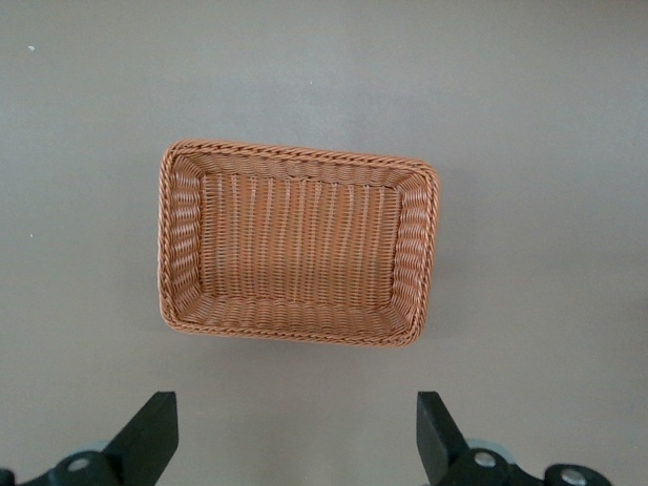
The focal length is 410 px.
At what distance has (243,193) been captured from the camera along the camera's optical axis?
55.4cm

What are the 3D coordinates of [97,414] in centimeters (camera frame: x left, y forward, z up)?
(33.8, 59.8, -25.5)

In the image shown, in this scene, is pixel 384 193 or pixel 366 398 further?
pixel 366 398

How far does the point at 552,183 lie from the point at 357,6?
358 mm

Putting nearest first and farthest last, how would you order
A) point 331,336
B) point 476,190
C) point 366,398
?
point 331,336 → point 476,190 → point 366,398

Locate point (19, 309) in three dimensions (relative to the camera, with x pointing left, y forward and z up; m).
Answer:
(0.431, 0.570, -0.094)

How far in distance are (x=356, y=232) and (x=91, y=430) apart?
1.619ft

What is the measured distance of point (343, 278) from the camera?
0.577 m

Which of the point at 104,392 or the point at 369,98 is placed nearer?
the point at 369,98

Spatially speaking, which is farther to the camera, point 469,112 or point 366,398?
point 366,398

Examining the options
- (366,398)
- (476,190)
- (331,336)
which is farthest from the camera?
(366,398)

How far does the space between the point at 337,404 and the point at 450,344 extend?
190 mm

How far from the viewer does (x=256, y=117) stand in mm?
542

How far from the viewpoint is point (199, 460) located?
612 millimetres

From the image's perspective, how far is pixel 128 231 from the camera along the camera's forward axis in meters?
0.559

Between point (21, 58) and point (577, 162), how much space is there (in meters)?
0.754

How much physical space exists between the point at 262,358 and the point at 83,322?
26.0 centimetres

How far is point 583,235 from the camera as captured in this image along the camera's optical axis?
1.905 feet

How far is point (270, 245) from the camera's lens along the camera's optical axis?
1.858 feet

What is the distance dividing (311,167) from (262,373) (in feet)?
1.007

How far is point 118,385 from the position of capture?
0.592m

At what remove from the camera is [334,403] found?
1.986 ft

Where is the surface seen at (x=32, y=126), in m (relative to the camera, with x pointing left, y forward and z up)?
(0.386, 0.534, 0.154)
